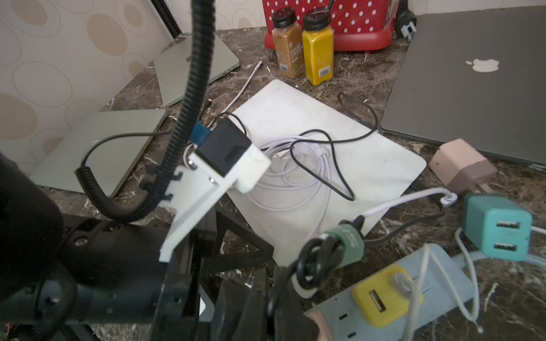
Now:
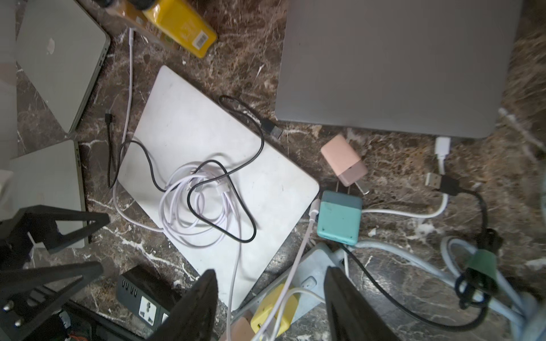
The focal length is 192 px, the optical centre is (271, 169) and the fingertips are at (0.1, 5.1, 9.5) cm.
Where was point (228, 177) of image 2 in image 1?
[331, 144]
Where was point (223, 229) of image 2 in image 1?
[319, 178]
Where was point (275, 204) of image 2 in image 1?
[376, 173]
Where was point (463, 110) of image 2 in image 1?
out of view
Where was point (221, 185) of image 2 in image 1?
[322, 149]
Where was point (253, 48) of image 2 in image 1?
[362, 89]
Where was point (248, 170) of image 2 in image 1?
[346, 146]
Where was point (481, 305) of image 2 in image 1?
out of view
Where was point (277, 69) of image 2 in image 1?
[381, 103]
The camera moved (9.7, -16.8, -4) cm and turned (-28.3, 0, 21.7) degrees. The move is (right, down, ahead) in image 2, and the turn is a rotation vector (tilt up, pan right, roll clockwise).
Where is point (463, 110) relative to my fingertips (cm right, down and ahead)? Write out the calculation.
Same point in image 1: out of view, so can't triangulate
Estimated depth: about 17.9 cm
Right of the camera: about 18.0 cm
Down from the camera: about -5.1 cm
From the fingertips = (right, down, depth) - fingertips = (18.0, -5.1, 17.9) - (0.1, 5.1, 9.5) = (17.9, -10.2, 8.4) cm
Between the fingers? no
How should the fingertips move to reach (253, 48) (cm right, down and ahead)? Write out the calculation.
Same point in image 1: (362, 89)
Lens distortion: small
Without the rotation = (362, 89) rotated by (28.3, 0, -21.7) degrees = (331, -119)
Shift in y = -119 - 48 = -167 px
Pixels from centre = -119 - 169 = -288 px
Depth = (focal length * move down - pixels from centre * move ahead) / shift = (192 * (-16.8) - (-288) * (-4)) / (-167) = (-3225.6 - 1152) / (-167) = -4377.6 / (-167) = 26.2 cm
Right of the camera: about -2.5 cm
Down from the camera: about -15.4 cm
From the fingertips = (right, down, depth) - fingertips = (-2.5, -15.4, 26.2) - (0.1, 5.1, 9.5) = (-2.6, -20.5, 16.7) cm
Between the fingers? no
